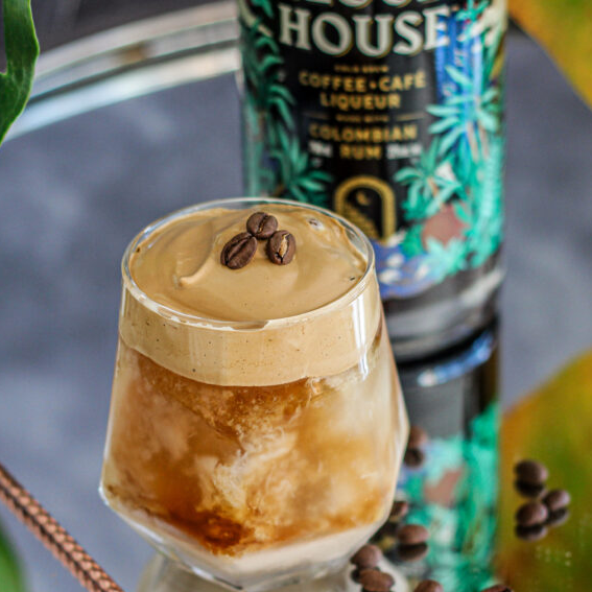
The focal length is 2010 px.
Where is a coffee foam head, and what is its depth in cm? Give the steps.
Position in the image: (251, 298)
Endpoints: (122, 296), (379, 300)
Apparent size = sqrt((379 - 122)^2 + (300 - 296)^2) = 257 px
Physical size: about 7.0 cm
Distance from the camera = focal length * physical size / apparent size = 2010 * 7.0 / 257 = 54.7 cm
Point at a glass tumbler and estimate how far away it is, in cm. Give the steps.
Position in the image: (254, 416)
Endpoints: (244, 589), (267, 202)
Apparent size = sqrt((267 - 244)^2 + (589 - 202)^2) = 388 px
Physical size: about 10.8 cm
Distance from the camera = focal length * physical size / apparent size = 2010 * 10.8 / 388 = 55.9 cm
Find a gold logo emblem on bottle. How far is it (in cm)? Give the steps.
Position in the image: (368, 206)
Endpoints: (344, 182), (395, 232)
Apparent size = sqrt((395 - 344)^2 + (232 - 182)^2) = 71 px
Physical size: about 2.3 cm
Distance from the camera = focal length * physical size / apparent size = 2010 * 2.3 / 71 = 65.1 cm
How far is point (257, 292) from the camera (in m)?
0.544
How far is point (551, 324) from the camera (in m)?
0.726
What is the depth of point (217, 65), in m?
0.877
